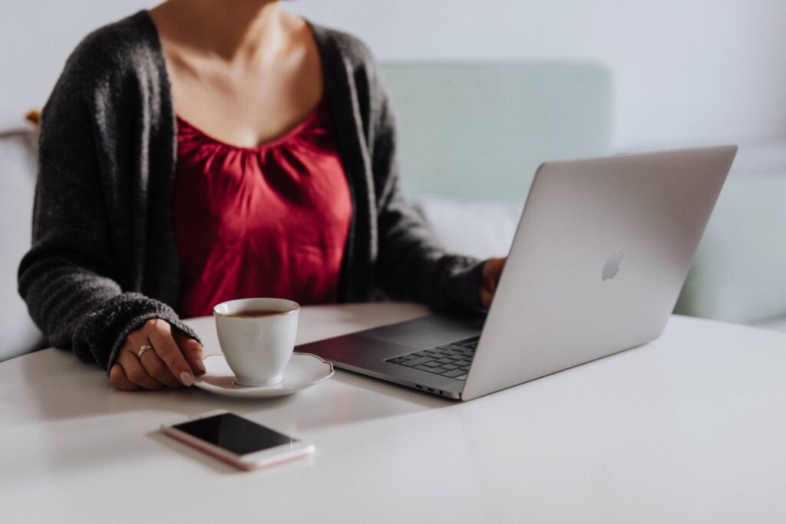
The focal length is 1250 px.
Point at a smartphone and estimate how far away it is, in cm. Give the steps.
Location: (236, 439)
Endpoints: (161, 425), (312, 452)
Apparent span = sqrt((312 - 161)^2 + (452 - 425)^2) = 153 px
Physical span ≈ 13.9 cm
Distance = focal length * physical span / apparent span = 1250 * 13.9 / 153 = 113.6 cm
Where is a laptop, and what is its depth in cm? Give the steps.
Location: (559, 277)
Endpoints: (390, 381), (735, 152)
Apparent span = sqrt((735 - 390)^2 + (381 - 152)^2) = 414 px
Physical span ≈ 43.2 cm
Distance = focal length * physical span / apparent span = 1250 * 43.2 / 414 = 130.4 cm
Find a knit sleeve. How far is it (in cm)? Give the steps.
Location: (77, 232)
Endpoints: (70, 58), (91, 360)
Apparent span = sqrt((91 - 70)^2 + (360 - 58)^2) = 303 px
Physical span ≈ 39.4 cm
Distance = focal length * physical span / apparent span = 1250 * 39.4 / 303 = 162.5 cm
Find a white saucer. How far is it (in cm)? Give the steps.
Location: (290, 383)
Endpoints: (194, 382), (332, 372)
Apparent span = sqrt((332 - 194)^2 + (382 - 372)^2) = 138 px
Physical span ≈ 14.3 cm
Distance = focal length * physical span / apparent span = 1250 * 14.3 / 138 = 129.5 cm
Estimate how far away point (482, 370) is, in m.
1.23
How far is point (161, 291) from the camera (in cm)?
176.0
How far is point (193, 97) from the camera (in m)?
1.78
